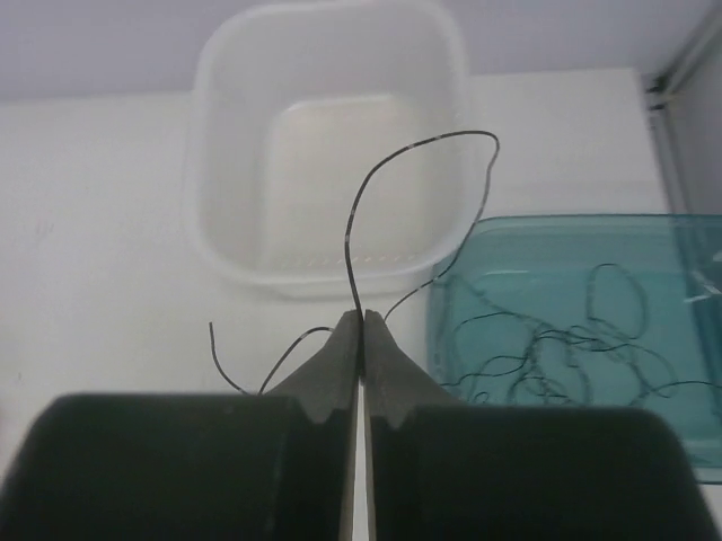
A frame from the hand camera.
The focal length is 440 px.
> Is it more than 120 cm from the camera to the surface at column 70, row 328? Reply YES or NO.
NO
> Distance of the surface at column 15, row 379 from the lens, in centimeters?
54.4 cm
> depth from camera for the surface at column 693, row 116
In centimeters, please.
62.4 cm
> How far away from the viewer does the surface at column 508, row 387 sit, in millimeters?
491 mm
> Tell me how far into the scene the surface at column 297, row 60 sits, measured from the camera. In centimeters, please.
58.2 cm
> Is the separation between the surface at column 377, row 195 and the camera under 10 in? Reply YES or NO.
NO
